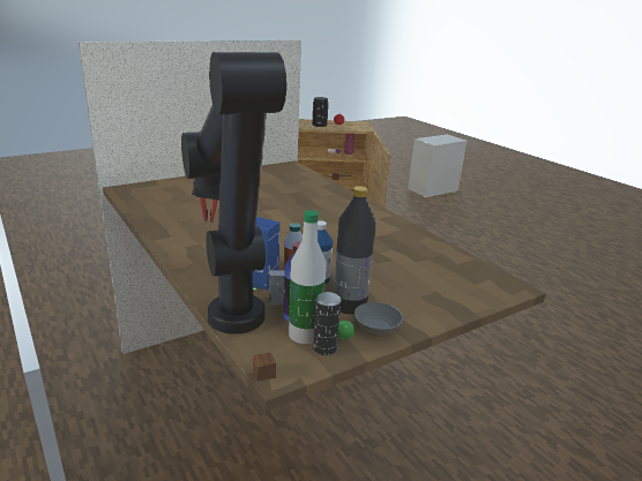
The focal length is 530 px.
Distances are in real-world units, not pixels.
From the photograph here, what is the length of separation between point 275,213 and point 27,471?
1209 millimetres

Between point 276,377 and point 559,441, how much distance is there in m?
1.453

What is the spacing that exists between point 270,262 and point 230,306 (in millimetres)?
206

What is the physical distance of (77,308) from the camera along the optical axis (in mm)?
2629

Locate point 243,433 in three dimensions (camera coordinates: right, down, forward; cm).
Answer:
(-29.1, 72.1, 194.8)

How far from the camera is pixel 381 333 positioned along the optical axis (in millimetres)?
1196

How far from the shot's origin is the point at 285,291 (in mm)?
1225

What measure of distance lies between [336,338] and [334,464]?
3.012 feet

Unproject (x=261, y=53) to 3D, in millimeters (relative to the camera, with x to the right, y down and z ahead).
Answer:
(-101, -315, 894)

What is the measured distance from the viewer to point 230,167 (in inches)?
38.95

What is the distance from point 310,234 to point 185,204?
3.049 ft

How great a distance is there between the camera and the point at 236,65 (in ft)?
2.829

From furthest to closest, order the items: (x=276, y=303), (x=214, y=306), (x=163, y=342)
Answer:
(x=163, y=342), (x=276, y=303), (x=214, y=306)

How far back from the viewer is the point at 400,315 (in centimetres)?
124.2

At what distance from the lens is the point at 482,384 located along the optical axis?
89.74 inches

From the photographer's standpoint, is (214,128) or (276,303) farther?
(276,303)

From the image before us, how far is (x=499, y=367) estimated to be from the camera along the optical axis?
2.395 m

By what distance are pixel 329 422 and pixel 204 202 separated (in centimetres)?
109.9

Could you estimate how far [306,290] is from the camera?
43.87 inches

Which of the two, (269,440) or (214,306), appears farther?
(269,440)

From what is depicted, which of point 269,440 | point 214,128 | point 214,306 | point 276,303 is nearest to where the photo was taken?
point 214,128

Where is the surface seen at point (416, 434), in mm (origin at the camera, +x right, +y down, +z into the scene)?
(361, 736, 1996)
